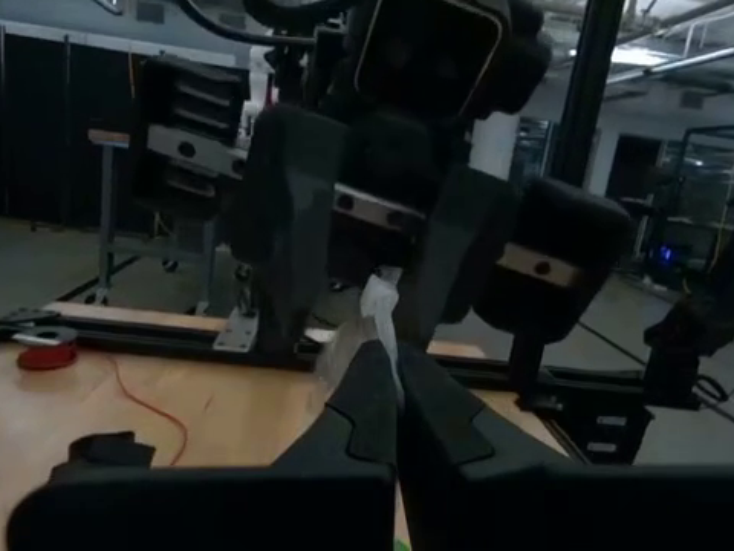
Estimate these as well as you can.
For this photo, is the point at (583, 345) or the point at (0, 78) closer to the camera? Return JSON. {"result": "point at (583, 345)"}
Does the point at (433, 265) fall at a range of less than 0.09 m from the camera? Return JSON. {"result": false}
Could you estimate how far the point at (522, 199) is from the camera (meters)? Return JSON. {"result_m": 0.18}
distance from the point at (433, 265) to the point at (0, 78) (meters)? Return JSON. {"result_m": 4.83}
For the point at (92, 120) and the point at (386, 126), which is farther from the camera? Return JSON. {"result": "point at (92, 120)"}
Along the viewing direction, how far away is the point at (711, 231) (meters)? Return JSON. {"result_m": 4.61}
